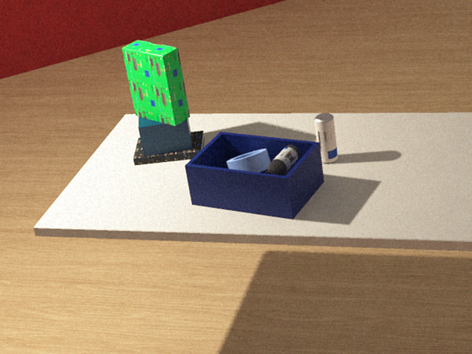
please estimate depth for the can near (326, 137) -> 9.4 feet
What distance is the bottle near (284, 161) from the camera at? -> 8.9 feet
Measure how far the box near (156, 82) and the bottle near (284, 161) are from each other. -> 1.6 feet
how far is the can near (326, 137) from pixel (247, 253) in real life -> 3.9 feet
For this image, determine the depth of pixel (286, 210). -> 8.8 feet
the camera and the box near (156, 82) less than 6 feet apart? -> No
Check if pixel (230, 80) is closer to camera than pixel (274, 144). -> No
